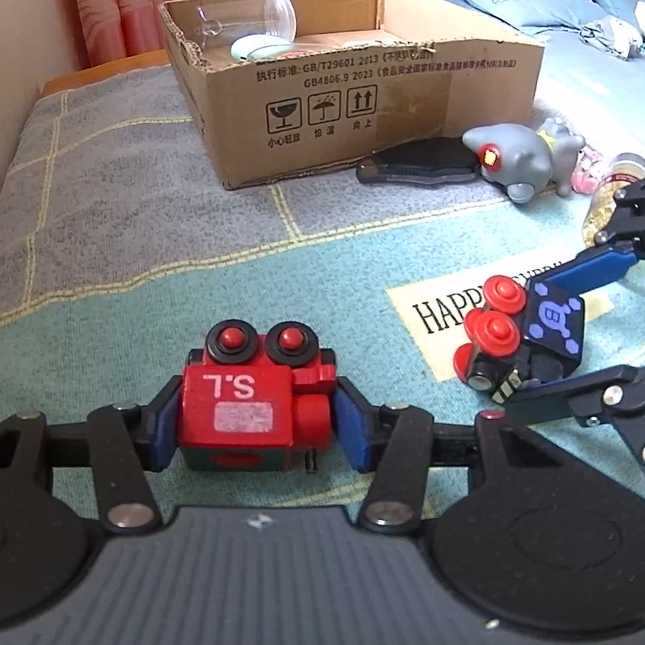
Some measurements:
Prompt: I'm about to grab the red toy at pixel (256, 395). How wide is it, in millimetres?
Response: Around 49 mm.

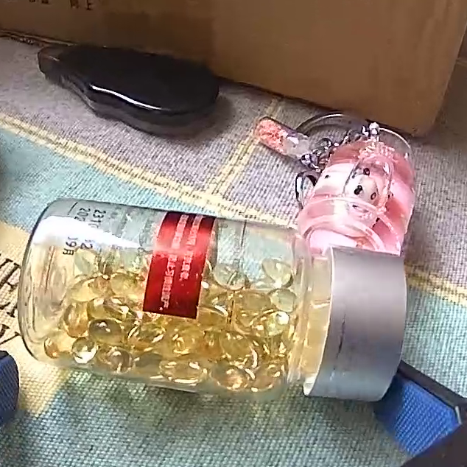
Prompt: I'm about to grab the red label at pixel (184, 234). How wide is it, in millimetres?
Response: Around 12 mm.

